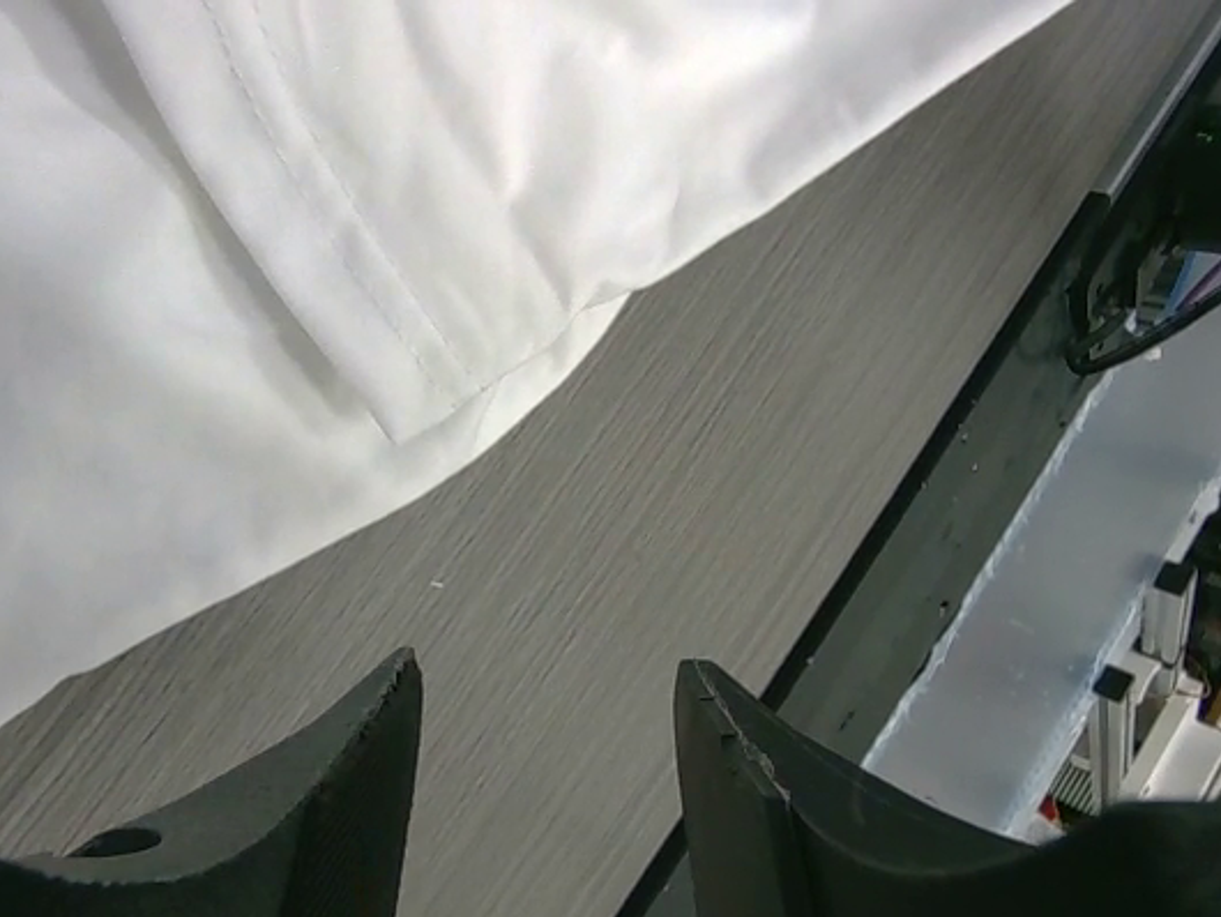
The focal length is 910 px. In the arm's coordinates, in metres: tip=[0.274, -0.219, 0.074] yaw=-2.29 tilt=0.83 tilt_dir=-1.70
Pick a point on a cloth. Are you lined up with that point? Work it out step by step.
Cloth: at (206, 275)
Where the gripper would land if lowered straight down: (354, 546)
Gap right in the image ≈ -0.024 m
Gap up in the image ≈ 0.058 m
Image right, in the arm's axes = (cos(yaw), sin(yaw)) = (cos(-2.29), sin(-2.29)) = (-0.659, -0.752)
Image up, in the arm's axes = (-sin(yaw), cos(yaw)) = (0.752, -0.659)
Move = gap right × image right + gap up × image up = -0.024 × (-0.659, -0.752) + 0.058 × (0.752, -0.659) = (0.059, -0.020) m
New position = tip + move = (0.274, -0.219) + (0.059, -0.020) = (0.333, -0.239) m
Distance to move = √(0.059² + (-0.020)²) = 0.062 m
Lined up (within 0.02 m)? 0.062 ≥ 0.02, so no
